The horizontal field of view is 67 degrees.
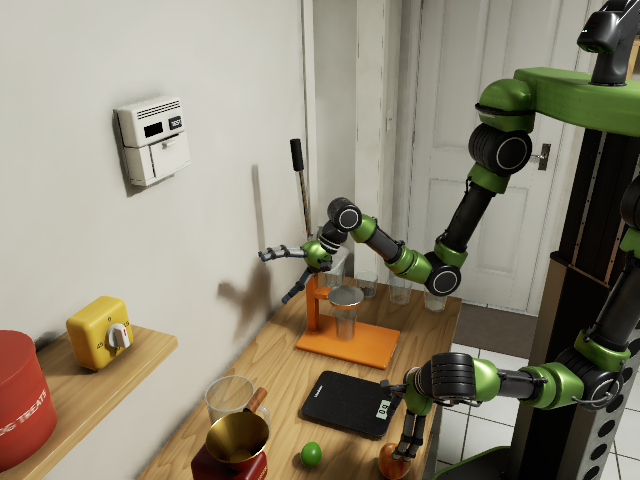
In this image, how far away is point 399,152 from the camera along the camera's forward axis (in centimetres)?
291.5

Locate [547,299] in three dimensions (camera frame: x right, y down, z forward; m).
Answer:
(0.644, 0.168, 1.360)

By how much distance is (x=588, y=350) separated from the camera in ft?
3.131

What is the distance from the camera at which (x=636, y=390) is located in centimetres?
242.3

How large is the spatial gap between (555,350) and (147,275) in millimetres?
1120

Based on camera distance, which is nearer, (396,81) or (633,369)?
(633,369)

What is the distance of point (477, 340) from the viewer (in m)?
2.796

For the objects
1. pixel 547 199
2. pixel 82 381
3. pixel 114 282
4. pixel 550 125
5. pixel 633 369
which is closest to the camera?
pixel 82 381

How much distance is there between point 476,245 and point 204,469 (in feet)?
8.087

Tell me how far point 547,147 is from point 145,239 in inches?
91.04

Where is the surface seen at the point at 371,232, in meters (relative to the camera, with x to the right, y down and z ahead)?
(0.130, -0.019, 1.216)

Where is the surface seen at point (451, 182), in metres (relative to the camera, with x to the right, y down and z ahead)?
(0.790, -0.346, 2.890)

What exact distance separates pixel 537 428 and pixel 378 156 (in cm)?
154.3

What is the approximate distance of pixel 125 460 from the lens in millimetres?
1027

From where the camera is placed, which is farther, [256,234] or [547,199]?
[547,199]

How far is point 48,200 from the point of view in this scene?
2.497ft

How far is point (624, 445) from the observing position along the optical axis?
212.9 cm

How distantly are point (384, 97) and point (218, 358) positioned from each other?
5.501 ft

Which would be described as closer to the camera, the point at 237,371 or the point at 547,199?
the point at 237,371

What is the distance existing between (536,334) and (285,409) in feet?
2.535

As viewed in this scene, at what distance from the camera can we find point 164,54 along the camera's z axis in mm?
954

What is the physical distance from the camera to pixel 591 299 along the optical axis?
48.12 inches

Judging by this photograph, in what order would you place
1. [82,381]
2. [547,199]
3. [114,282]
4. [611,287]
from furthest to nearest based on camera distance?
[547,199] → [611,287] → [114,282] → [82,381]
